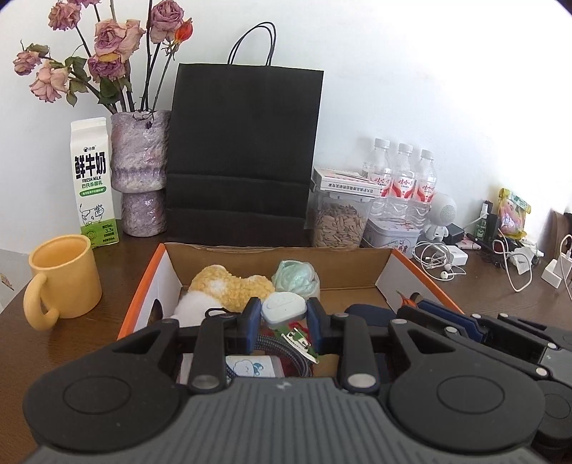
Looking at the flat white pack near (344,182) and the yellow mug near (63,276), the one further back is the flat white pack.
Measured from the camera, the yellow-and-white plush near (228,289) is 275 mm away.
The offset in depth of the orange-edged cardboard box near (358,266) relative to the blue cartoon near (250,367) is 185 mm.
Judging by eye, pixel (127,265) is 377 mm from the camera.
Depth comparison of pixel (364,358) and the milk carton near (93,182): the farther is the milk carton near (93,182).
Weighing the black paper bag near (243,149) against pixel (496,218) for camera distance, the nearer is the black paper bag near (243,149).
The estimated depth of pixel (377,261) from the camera is 381 mm.
